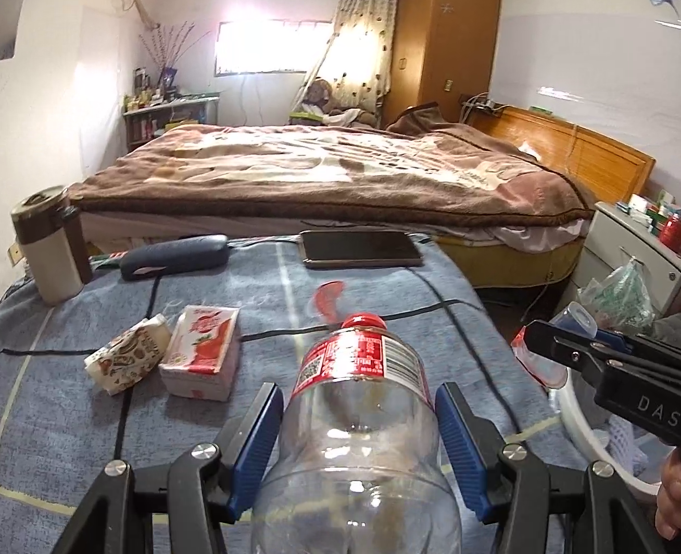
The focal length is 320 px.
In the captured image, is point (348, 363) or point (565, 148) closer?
point (348, 363)

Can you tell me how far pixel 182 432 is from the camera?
0.193 m

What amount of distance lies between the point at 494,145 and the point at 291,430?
180.0 cm

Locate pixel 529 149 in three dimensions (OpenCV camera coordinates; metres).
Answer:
(1.046, -0.748, 1.488)

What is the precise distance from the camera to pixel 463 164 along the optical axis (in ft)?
4.397

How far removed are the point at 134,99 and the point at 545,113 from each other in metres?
2.847

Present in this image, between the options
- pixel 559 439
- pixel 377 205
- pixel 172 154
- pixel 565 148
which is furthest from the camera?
pixel 565 148

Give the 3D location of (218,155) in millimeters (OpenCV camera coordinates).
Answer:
(-481, -486, 1139)

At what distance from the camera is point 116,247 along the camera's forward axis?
63.0 centimetres

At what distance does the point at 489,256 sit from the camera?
2.752ft

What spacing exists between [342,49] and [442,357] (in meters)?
2.804

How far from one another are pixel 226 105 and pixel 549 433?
2.960 metres

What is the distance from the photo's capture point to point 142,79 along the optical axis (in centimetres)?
188.2

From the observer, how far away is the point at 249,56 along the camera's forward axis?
2185 millimetres

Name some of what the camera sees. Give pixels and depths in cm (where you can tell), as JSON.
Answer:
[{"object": "red-and-white carton", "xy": [201, 358], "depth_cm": 21.6}, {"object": "white nightstand", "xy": [638, 244]}, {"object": "patterned wrapper", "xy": [128, 358], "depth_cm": 20.6}, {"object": "tablet", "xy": [362, 248], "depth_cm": 42.2}, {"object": "dark glasses case", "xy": [174, 255]}, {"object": "hanging plastic bag", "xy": [617, 290], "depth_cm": 67.8}]

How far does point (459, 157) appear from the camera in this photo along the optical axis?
143.4cm

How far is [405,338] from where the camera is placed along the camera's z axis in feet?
0.959

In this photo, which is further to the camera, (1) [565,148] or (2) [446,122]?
(2) [446,122]
